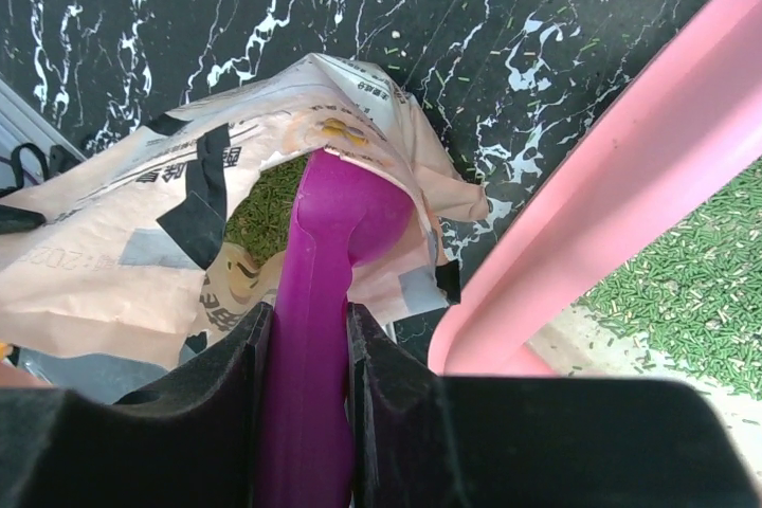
Question: What's the straight-line gap from fingertip to the scoop at (x=354, y=209)?
Answer: 41 mm

Question: how far left-right is the bag at (x=123, y=279) relative to the hand
Answer: Left 65 mm

Question: Guess how far the bag at (x=123, y=279) is from the lens.
Answer: 158 mm

